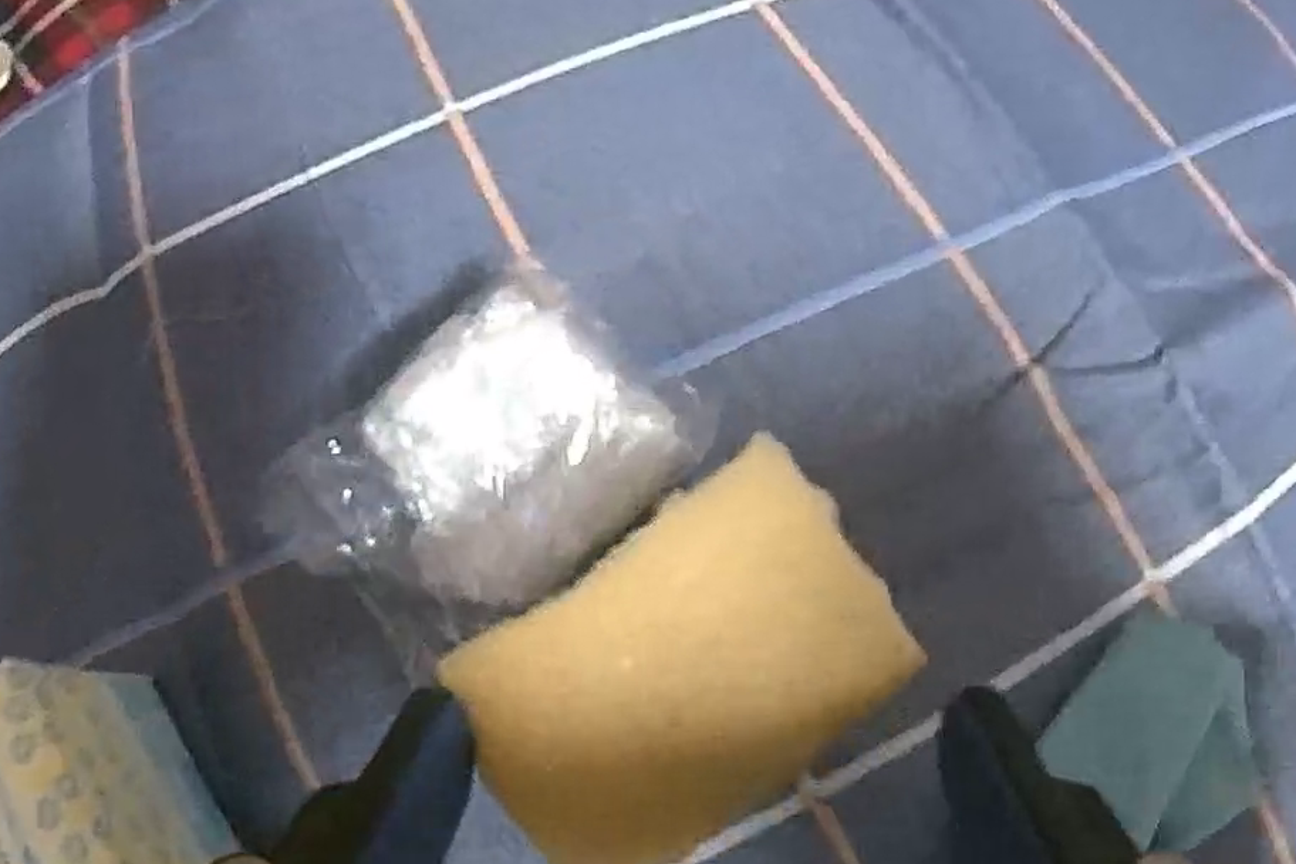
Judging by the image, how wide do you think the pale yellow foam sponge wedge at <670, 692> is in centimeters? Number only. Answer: 4.1
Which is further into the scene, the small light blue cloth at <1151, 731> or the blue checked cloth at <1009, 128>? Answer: blue checked cloth
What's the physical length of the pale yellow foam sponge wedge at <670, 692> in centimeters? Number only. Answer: 6.0
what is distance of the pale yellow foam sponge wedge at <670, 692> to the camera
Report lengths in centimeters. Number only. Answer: 11.4
